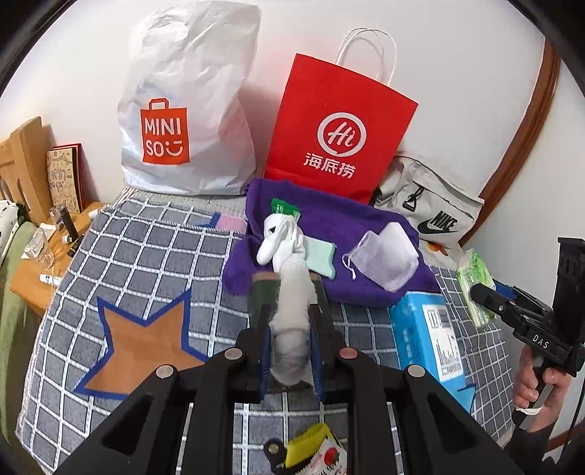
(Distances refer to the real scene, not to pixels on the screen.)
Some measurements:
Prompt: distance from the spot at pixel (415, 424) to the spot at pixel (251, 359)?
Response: around 0.061 m

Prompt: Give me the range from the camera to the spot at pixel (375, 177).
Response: around 0.403 m

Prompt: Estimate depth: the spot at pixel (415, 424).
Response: around 0.042 m

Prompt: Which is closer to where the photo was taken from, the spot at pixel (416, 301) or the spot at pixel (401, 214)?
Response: the spot at pixel (416, 301)

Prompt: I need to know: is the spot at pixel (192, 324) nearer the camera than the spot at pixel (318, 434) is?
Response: nope

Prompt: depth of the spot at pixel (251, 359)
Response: around 0.077 m

